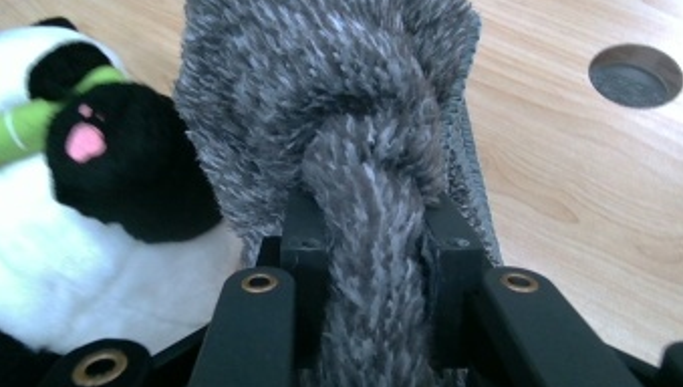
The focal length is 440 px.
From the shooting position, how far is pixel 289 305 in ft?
0.21

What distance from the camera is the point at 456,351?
3.06 inches

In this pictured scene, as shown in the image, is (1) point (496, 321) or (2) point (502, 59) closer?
(1) point (496, 321)

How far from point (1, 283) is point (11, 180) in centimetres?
4.0

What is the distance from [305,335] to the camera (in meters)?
0.08

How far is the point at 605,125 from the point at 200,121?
23.9 cm

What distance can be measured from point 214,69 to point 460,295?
0.07 meters

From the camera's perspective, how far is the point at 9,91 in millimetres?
192

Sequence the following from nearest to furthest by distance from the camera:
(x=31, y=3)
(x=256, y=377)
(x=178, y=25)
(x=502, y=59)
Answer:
(x=256, y=377), (x=502, y=59), (x=178, y=25), (x=31, y=3)

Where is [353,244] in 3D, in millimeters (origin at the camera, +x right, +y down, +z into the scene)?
(2, 9, 78)

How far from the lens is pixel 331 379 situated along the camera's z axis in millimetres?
73

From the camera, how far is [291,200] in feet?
0.30

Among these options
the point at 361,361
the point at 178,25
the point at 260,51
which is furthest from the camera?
the point at 178,25

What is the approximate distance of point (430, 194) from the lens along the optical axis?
89 millimetres

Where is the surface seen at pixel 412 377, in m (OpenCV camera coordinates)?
(0.011, 0.030, 0.072)

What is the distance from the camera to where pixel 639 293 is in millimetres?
214

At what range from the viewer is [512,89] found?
0.28m

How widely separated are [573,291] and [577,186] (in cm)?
5.9

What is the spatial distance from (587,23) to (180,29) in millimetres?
297

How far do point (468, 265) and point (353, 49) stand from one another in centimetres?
4.7

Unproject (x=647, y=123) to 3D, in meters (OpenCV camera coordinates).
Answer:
(0.174, -0.040, 0.252)

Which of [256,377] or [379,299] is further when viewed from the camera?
[379,299]

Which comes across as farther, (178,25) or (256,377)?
(178,25)
